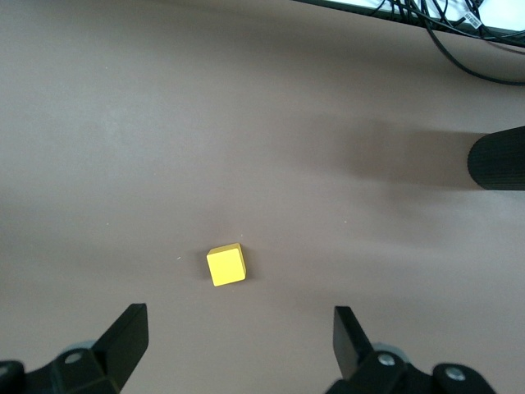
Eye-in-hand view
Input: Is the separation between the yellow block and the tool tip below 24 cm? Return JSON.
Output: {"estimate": false}
